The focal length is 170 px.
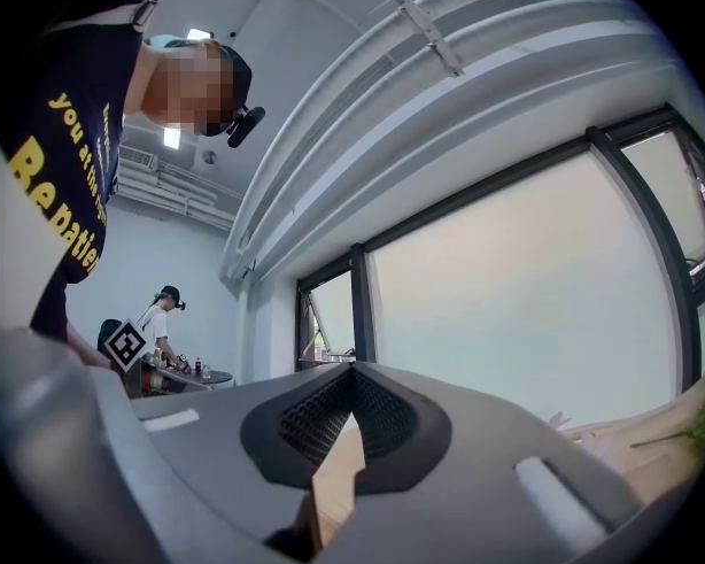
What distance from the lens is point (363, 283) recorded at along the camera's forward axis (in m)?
1.188

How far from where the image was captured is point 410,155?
752 millimetres

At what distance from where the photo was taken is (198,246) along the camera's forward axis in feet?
6.639

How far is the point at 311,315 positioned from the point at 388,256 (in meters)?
1.113

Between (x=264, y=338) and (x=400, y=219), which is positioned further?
(x=264, y=338)

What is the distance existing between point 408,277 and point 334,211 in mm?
662

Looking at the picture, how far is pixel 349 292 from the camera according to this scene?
1.540 m

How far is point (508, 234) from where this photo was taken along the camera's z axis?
64.6cm

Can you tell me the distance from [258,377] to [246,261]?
50.84 inches

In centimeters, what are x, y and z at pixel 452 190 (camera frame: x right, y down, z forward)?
(54.3, -49.7, 79.9)

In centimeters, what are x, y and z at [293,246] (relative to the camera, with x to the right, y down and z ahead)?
(-55.3, -33.2, 156.9)

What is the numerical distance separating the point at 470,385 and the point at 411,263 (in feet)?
2.393

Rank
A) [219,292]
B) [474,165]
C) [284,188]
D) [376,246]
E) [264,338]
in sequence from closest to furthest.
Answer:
[474,165] → [284,188] → [376,246] → [264,338] → [219,292]

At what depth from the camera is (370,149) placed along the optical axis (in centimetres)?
80.4

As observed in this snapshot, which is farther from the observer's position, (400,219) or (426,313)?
(400,219)

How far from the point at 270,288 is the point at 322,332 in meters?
0.738

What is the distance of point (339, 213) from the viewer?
1.096 m

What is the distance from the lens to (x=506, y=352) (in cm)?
57.4

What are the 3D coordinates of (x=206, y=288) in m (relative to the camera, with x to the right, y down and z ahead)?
(-2.021, 0.102, 2.008)

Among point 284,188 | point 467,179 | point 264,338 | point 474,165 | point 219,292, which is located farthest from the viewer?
point 219,292

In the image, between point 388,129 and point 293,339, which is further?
point 293,339

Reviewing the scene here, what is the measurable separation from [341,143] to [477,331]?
44.12 inches

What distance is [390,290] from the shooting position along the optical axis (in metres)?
1.105
